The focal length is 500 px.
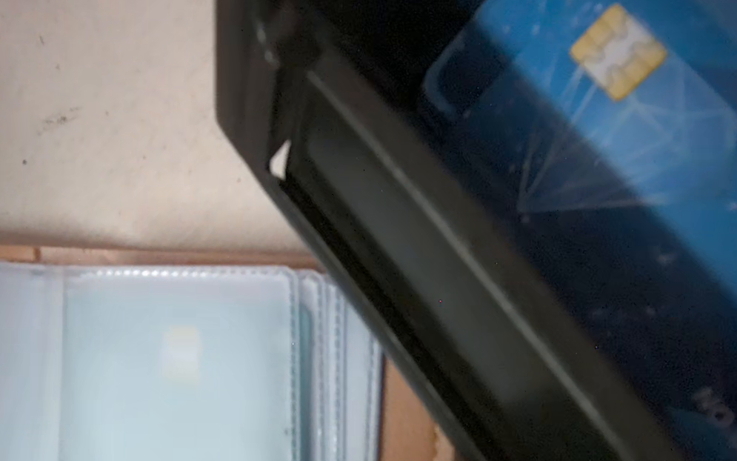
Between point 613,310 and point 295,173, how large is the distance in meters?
0.05

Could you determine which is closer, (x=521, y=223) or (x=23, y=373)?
(x=521, y=223)

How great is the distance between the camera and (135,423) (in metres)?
0.10

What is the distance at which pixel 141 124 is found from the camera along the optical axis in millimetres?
123

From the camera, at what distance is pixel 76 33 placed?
0.13 meters

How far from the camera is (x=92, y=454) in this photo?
104 mm

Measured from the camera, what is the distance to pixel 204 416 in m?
0.10

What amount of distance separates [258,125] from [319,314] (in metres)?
0.04

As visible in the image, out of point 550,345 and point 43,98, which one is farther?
point 43,98

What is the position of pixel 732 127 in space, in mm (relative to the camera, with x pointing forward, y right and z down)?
(74, 50, -13)

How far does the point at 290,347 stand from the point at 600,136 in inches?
2.50

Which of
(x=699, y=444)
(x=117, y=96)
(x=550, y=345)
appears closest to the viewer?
(x=550, y=345)

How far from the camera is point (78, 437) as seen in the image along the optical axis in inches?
4.15

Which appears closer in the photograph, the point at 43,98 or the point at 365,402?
the point at 365,402

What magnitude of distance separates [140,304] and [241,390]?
3.0 cm

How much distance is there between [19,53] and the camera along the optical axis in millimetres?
138

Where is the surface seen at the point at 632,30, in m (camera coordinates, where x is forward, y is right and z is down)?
(0.079, 0.038, -0.027)

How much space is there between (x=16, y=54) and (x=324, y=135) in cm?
12.1

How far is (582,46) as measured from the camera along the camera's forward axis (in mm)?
82

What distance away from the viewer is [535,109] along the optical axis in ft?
0.28

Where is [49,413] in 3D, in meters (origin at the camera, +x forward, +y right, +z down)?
(0.109, -0.075, 0.040)

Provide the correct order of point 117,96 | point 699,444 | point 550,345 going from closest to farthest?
point 550,345
point 699,444
point 117,96
